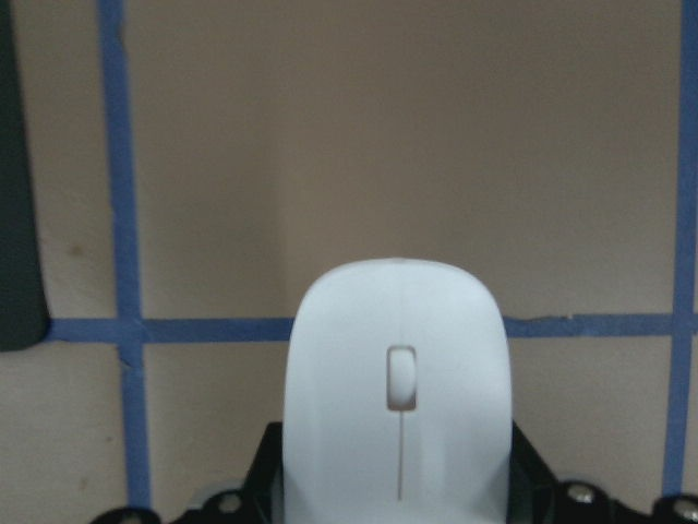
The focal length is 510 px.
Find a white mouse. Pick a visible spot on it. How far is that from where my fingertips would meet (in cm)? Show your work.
Where the fingertips would meet: at (388, 444), depth ≈ 16.0 cm
White mouse: at (398, 404), depth ≈ 12.7 cm
Ahead = object depth - fingertip depth = 12.7 - 16.0 = -3.3 cm
Right of the fingertips ≈ 0.0 cm
Down from the fingertips ≈ -2.2 cm
Total distance = √(ahead² + right² + down²) = √((-3.3)² + 0.0² + (-2.2)²) = 4.0 cm
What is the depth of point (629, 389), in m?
0.228
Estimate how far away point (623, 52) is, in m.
0.213
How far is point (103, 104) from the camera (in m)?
0.198
